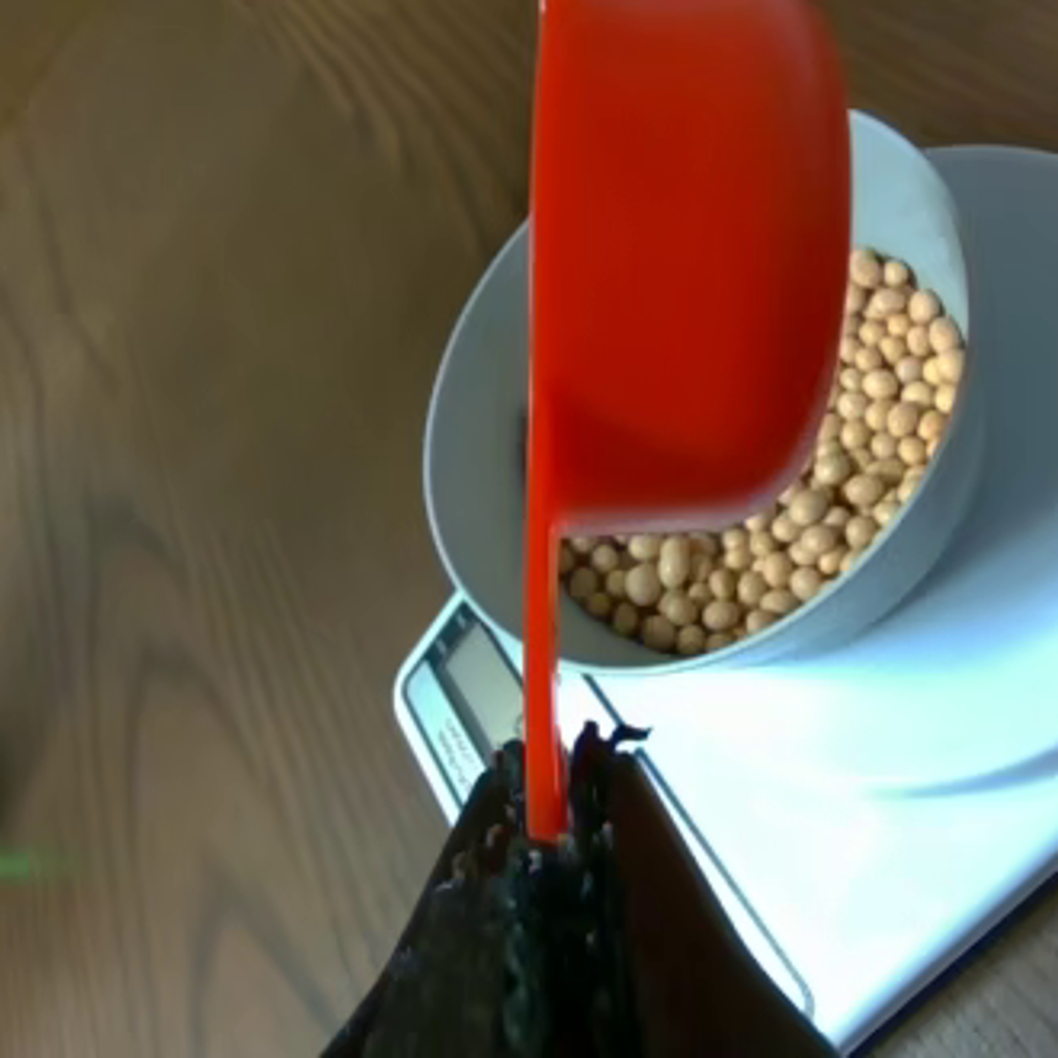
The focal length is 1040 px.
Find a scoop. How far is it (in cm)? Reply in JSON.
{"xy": [687, 193], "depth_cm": 8.9}
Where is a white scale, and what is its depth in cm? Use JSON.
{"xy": [896, 774], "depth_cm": 19.4}
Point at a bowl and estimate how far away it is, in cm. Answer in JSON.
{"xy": [472, 466], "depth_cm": 23.9}
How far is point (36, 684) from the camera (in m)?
0.479
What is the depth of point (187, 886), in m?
0.362
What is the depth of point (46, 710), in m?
0.465
